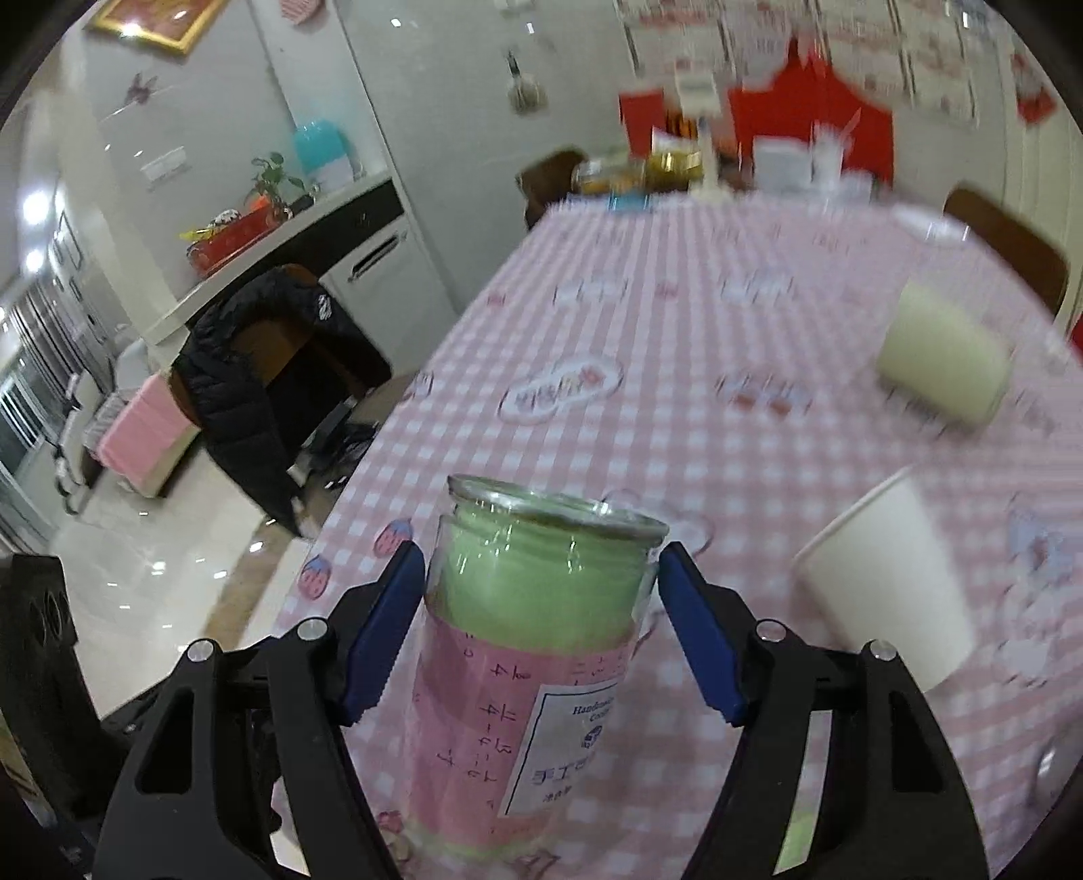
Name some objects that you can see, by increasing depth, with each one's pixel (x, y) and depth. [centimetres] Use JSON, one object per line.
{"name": "pale green cup", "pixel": [514, 566], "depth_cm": 9.2}
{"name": "pink cloth", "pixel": [712, 367], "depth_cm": 29.7}
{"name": "white paper cup", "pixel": [827, 154], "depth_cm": 50.0}
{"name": "black jacket", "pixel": [231, 403], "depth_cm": 64.3}
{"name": "brown chair", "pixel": [547, 182], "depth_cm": 69.2}
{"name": "red planter box", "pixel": [207, 256], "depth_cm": 74.3}
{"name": "brown chair", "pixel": [271, 344], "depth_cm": 76.4}
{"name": "green potted plant", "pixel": [271, 174], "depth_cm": 88.6}

